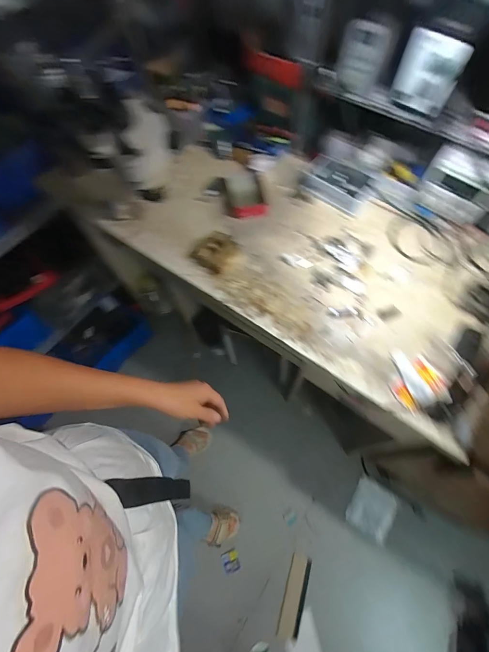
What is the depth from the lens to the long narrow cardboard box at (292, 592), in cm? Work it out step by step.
Edges: (304, 554), (285, 641)
True size parallel to the image plane ≈ 30.2 cm
Apparent size = sqrt((304 - 285)^2 + (641 - 554)^2) = 89 px
Focal length ≈ 290 px
Depth = focal length * true size / apparent size = 290 * 30.2 / 89 = 98.4 cm
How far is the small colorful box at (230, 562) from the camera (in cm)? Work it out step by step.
Edges: (227, 550), (234, 573)
True size parallel to the image plane ≈ 8.5 cm
Apparent size = sqrt((234 - 227)^2 + (573 - 550)^2) = 24 px
Depth = focal length * true size / apparent size = 290 * 8.5 / 24 = 102.7 cm
